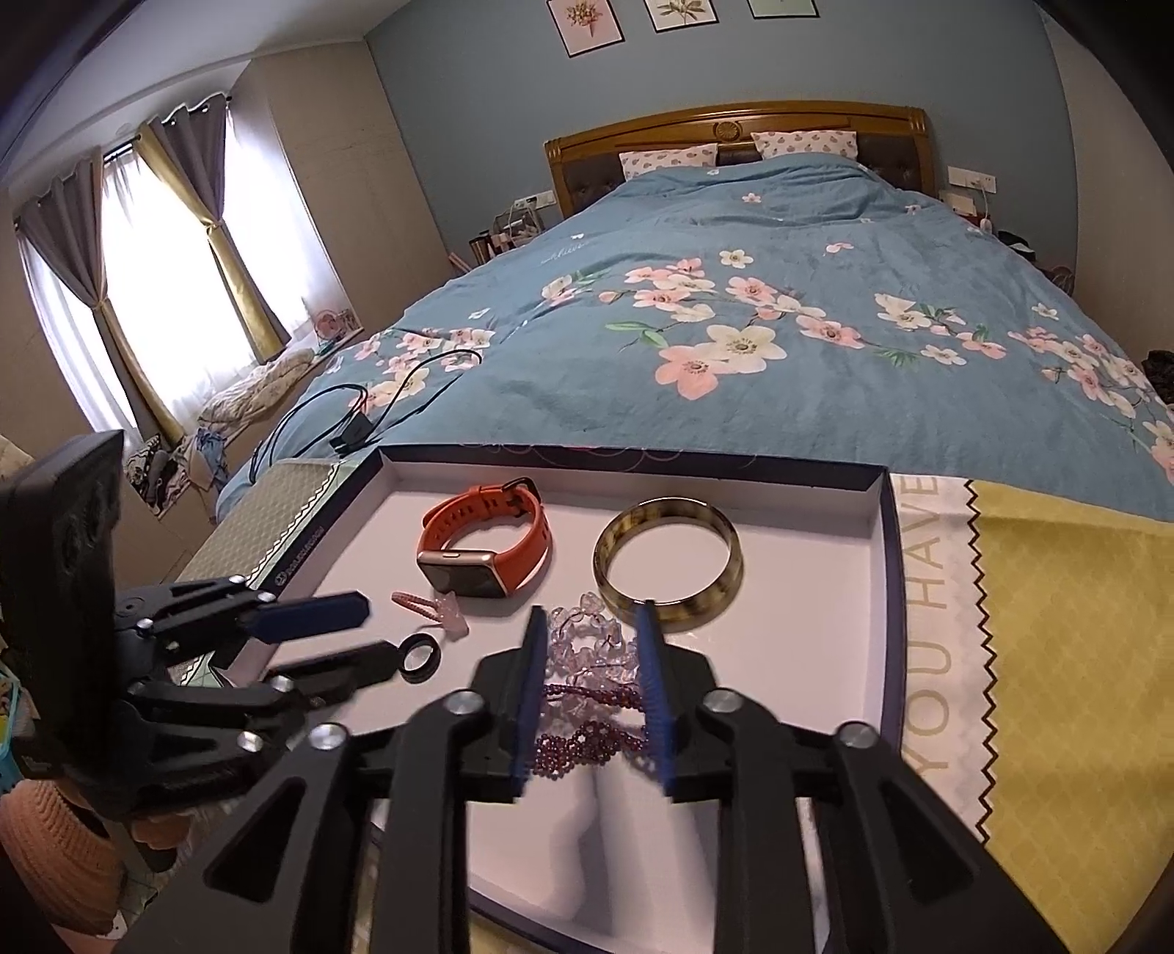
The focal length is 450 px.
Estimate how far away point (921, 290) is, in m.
0.537
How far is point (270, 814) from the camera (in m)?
0.045
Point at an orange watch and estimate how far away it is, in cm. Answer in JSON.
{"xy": [491, 574], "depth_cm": 18.8}
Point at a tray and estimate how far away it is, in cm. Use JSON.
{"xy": [593, 862], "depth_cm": 11.1}
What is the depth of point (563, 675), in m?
0.160
